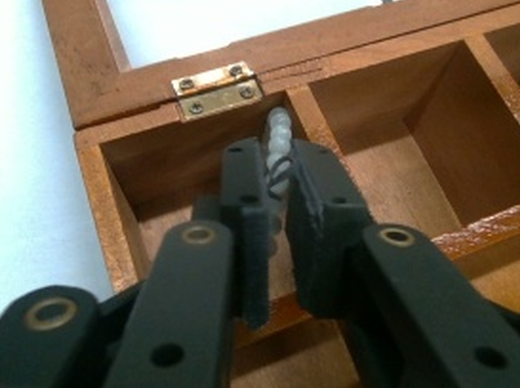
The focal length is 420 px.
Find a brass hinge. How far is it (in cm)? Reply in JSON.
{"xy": [221, 88], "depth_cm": 12.3}
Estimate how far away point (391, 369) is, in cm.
7.1
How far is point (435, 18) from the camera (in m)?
0.139
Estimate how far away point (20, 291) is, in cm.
14.7
